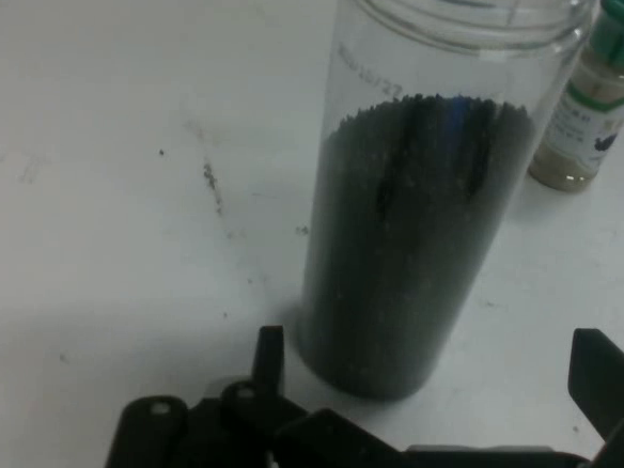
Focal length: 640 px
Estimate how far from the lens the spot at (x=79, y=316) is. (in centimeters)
Maybe 28.0 centimeters.

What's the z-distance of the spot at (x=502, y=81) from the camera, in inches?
6.1 inches or so.

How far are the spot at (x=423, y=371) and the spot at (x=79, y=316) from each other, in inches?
About 5.8 inches apart.

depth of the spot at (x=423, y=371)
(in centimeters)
Estimated at 26.1 centimeters.

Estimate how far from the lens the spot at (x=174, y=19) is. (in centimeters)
I'd say 44.5 centimeters.

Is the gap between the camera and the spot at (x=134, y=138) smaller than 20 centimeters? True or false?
false

